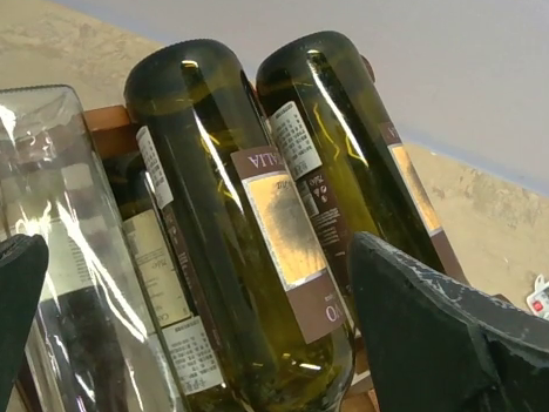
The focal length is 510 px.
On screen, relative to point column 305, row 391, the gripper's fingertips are higher.
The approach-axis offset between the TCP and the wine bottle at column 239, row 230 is 62 mm.
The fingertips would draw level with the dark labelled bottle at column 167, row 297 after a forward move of 78 mm.
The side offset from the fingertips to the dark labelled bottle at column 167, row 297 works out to 29 mm to the left.
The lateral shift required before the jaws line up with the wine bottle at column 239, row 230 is 17 mm to the right.
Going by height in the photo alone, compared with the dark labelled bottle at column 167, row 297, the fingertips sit higher.
